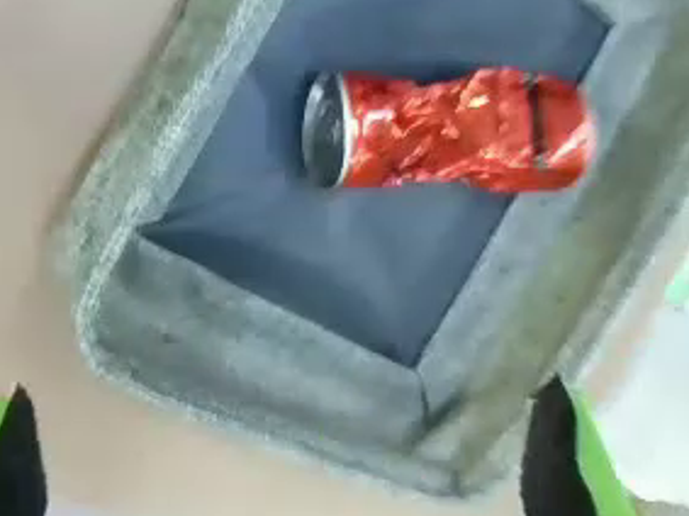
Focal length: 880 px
1. Check whether the distance from the camera to the red can near (449, 127) is below 80 cm. True or false?
True.
2. how far the surface at (101, 368) from the red can near (449, 127)
Report lengths in cm. Tell me briefly.
About 17.4 cm apart.
3. The surface at (152, 383) vs the surface at (295, 505): is the first one nearer the camera? True or false?
True.
4. the depth at the surface at (35, 86)? Report lengths in cm. Tell me briefly.
About 35.0 cm.
5. please estimate depth for the surface at (310, 174)
Report lengths in cm. Answer in a sentence.
That's 38.4 cm.
6. What's the range from the camera to the surface at (101, 368)? Report lengths in cm. Tell me briefly.
Close to 31.1 cm.
